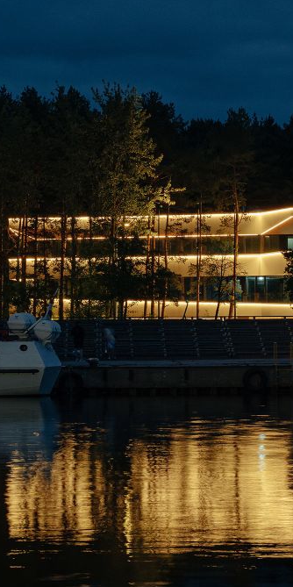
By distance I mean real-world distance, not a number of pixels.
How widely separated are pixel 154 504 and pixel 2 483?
568 centimetres

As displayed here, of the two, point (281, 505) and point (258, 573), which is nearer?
point (258, 573)

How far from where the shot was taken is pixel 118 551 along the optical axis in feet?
86.1

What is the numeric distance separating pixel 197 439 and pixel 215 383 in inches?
947

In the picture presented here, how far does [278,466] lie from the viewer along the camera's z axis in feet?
135

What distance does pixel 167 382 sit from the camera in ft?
241

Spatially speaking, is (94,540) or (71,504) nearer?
(94,540)

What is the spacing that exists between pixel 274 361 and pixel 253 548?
51.4 m

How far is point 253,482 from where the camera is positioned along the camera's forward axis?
3711 cm

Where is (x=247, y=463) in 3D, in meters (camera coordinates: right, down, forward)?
(2.95, 4.94, 41.65)

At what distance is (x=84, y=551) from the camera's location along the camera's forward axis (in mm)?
26324

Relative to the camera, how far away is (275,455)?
4417 centimetres

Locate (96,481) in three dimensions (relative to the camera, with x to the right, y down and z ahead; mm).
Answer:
(-1309, 4890, 37584)

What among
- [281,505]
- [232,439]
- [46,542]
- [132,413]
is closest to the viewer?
[46,542]

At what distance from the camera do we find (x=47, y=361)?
6898 centimetres

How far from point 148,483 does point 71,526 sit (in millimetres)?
7422

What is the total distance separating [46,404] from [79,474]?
1102 inches

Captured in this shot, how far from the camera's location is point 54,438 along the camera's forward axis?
50289mm

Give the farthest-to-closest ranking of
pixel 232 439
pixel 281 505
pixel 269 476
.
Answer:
pixel 232 439, pixel 269 476, pixel 281 505

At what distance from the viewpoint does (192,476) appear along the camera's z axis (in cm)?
3844

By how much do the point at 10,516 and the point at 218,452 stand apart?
15.0 m

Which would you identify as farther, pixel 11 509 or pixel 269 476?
pixel 269 476

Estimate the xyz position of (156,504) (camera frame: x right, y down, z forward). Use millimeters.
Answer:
(237, 4808, 32795)
